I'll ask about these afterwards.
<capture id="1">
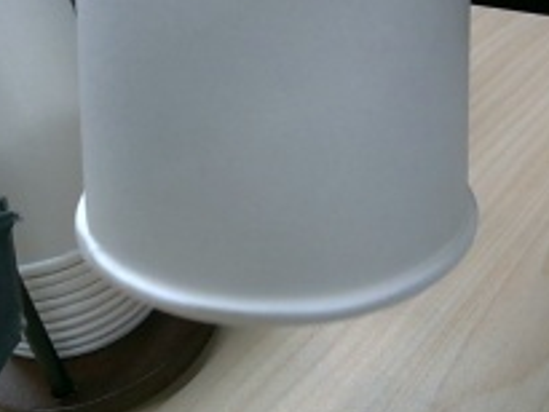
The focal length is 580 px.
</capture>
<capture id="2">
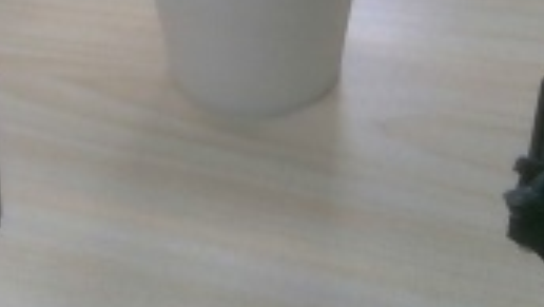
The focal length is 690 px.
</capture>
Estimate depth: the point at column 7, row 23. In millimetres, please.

roughly 234 millimeters

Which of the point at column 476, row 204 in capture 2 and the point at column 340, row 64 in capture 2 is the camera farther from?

the point at column 340, row 64 in capture 2

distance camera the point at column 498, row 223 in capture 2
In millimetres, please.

roughly 172 millimeters

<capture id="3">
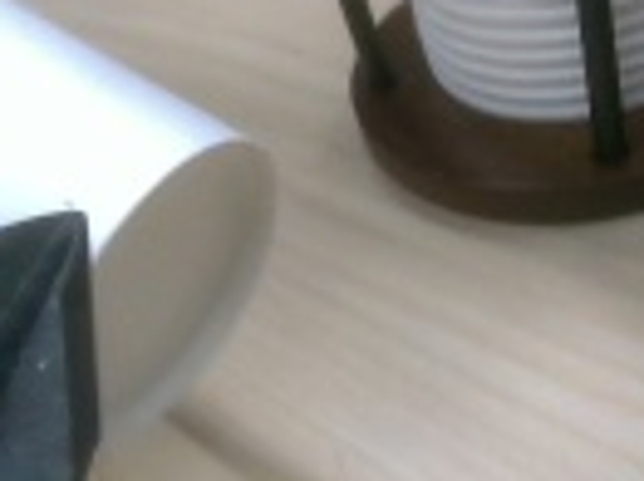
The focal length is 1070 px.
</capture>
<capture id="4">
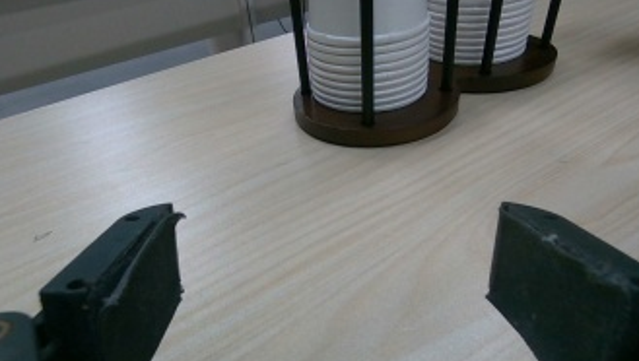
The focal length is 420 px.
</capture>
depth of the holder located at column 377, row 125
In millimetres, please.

roughly 238 millimeters

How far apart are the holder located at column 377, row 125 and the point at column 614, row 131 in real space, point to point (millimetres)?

roughly 128 millimeters

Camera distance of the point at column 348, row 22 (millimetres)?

roughly 226 millimeters

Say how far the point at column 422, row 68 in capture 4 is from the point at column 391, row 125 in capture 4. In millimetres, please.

roughly 42 millimeters

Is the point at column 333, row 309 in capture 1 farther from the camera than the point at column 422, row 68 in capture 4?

no

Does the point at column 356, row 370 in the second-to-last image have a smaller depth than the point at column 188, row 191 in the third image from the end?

no

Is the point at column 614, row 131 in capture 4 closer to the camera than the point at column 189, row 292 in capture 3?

no

